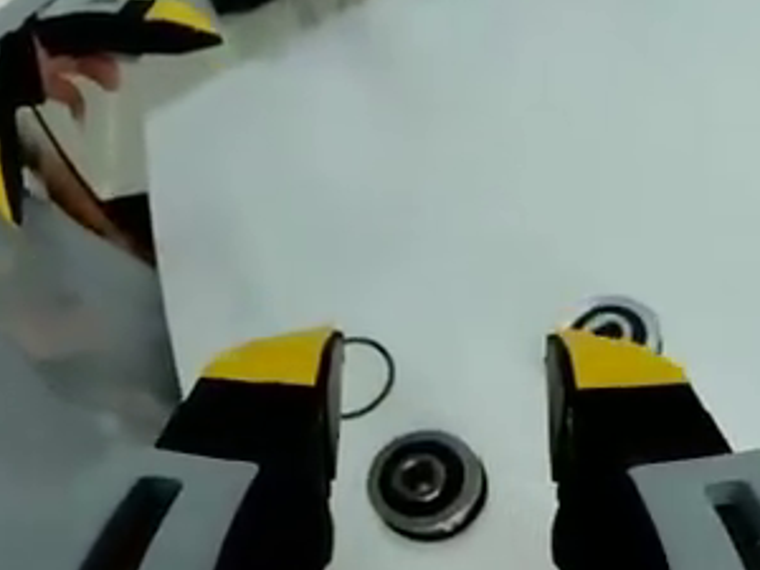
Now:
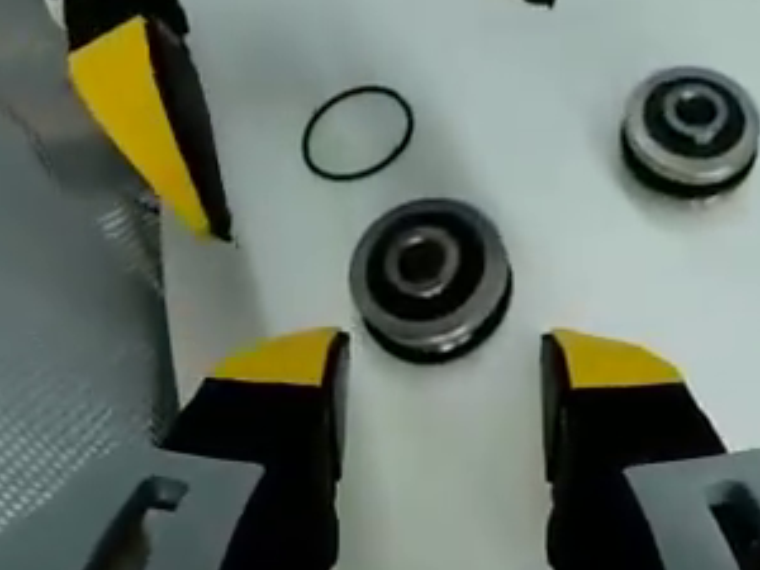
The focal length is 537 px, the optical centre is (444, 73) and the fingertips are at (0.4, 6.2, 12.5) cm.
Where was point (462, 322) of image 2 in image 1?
[454, 513]
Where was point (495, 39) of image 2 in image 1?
[446, 263]
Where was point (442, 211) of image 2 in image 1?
[428, 440]
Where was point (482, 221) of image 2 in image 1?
[459, 444]
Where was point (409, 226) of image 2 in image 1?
[405, 454]
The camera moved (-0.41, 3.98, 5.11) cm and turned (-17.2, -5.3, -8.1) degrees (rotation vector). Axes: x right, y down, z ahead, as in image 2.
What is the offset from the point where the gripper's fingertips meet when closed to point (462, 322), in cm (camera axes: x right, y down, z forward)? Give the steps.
In image 1: (454, 513)
Lens distortion: too large to triangulate
Depth by eye ≈ 11.7 cm
Right of the camera ≈ 0.4 cm
Down from the camera ≈ 5.9 cm
Offset = (right, down, depth) − fingertips = (0.4, 5.9, 11.7) − (0.4, 6.2, 12.5) = (0.0, -0.3, -0.8) cm
Would the fingertips close on that exact spot? yes
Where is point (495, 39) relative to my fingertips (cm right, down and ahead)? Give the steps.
In image 1: (446, 263)
Lens distortion: too large to triangulate
Depth by eye ≈ 21.3 cm
Right of the camera = (x − centre x) × depth ÷ focal length = (495 − 444) × 21.3 ÷ 537 = 2.0 cm
Down from the camera = (y − centre y) × depth ÷ focal length = (39 − 73) × 21.3 ÷ 537 = -1.3 cm
Offset = (right, down, depth) − fingertips = (2.0, -1.3, 21.3) − (0.4, 6.2, 12.5) = (1.6, -7.5, 8.8) cm
Would the fingertips close on that exact spot? no
